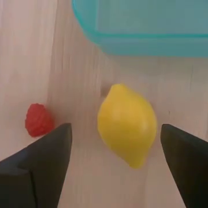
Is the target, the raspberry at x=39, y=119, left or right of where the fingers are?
left
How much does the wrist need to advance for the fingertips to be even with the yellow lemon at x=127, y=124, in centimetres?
1.4 cm
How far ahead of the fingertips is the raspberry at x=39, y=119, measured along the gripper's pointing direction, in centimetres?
3.9 cm
